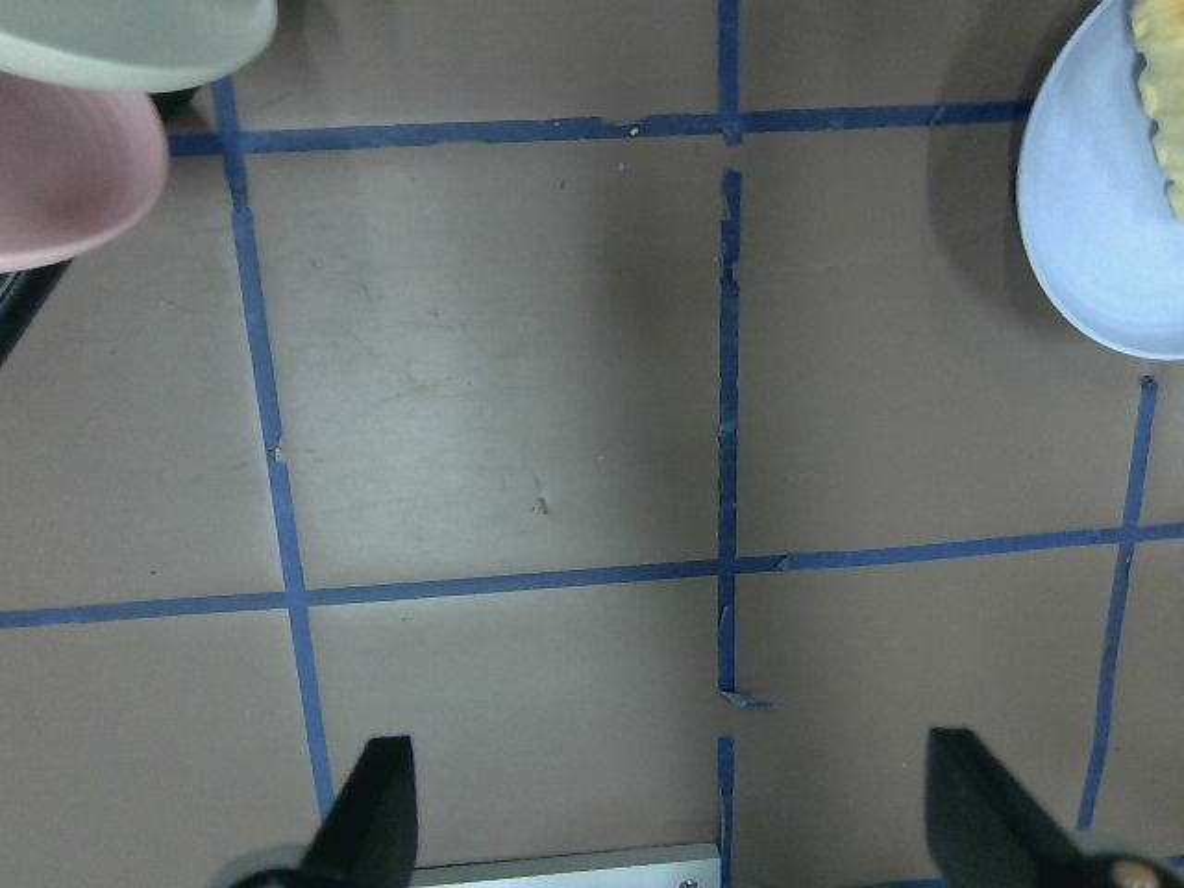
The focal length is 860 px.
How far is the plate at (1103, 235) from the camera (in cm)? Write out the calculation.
Actual span: about 15.7 cm
Edge pixels: (1059, 56), (1133, 354)
Span in the image = sqrt((1133 - 1059)^2 + (354 - 56)^2) = 307 px
Depth = focal length * actual span / span in the image = 860 * 15.7 / 307 = 44.0 cm
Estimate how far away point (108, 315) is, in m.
0.423
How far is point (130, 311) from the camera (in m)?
0.423
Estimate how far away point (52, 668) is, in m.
0.474
